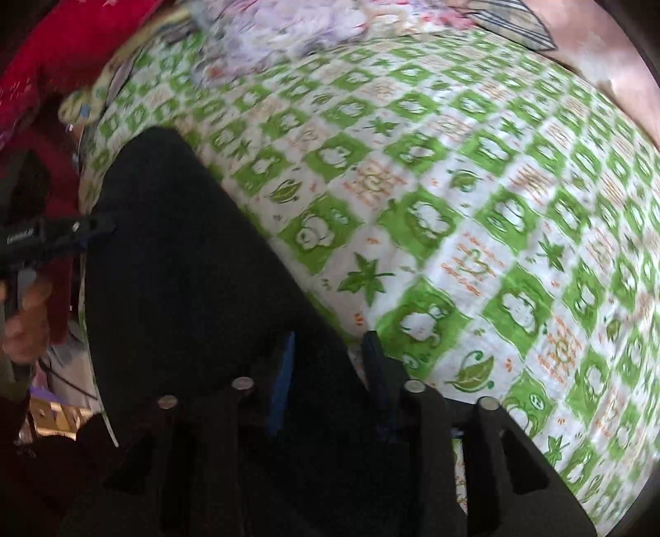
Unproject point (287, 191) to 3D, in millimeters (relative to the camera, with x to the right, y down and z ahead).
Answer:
(-28, -56, 168)

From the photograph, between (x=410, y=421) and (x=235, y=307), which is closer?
(x=410, y=421)

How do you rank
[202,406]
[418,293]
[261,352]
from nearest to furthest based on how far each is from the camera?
1. [202,406]
2. [261,352]
3. [418,293]

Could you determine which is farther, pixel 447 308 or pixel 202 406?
pixel 447 308

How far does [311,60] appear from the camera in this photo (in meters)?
0.254

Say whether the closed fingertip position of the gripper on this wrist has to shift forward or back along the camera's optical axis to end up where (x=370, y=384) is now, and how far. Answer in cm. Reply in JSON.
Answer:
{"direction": "back", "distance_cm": 4.4}

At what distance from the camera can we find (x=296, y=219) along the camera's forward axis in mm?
156

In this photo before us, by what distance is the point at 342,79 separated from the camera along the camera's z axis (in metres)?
0.218

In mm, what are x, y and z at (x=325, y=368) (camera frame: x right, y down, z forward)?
(-1, 41, 102)

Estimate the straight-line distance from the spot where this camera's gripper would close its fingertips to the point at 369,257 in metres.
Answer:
0.050

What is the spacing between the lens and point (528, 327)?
106 mm

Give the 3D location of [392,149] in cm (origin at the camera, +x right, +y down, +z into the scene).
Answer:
(4.8, -9.1, 16.8)

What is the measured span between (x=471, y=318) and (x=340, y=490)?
10.4 cm

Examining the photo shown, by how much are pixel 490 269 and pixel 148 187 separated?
23.4cm

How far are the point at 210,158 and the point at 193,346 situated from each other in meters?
0.177

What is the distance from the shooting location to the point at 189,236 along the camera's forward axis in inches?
5.20

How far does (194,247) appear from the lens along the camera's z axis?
5.09 inches

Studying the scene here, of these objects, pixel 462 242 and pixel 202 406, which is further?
pixel 462 242

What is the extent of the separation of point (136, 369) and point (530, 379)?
21.4 centimetres

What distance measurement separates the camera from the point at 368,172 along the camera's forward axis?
0.162 m

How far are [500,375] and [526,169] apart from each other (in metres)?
0.153

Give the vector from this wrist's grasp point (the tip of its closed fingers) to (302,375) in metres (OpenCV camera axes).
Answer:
(-0.012, 0.007, -0.028)

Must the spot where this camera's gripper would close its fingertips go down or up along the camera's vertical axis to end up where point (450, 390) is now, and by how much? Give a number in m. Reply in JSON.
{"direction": "down", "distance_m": 0.021}

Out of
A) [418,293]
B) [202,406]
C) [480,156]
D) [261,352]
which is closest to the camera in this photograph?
[202,406]

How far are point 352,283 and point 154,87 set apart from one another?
0.445 metres

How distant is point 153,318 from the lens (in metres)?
0.114

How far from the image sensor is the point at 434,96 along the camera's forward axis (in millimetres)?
182
